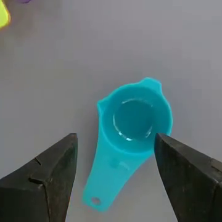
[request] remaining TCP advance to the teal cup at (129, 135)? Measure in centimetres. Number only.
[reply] 8.7
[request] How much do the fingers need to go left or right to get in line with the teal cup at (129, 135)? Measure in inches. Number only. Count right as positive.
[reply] +0.6
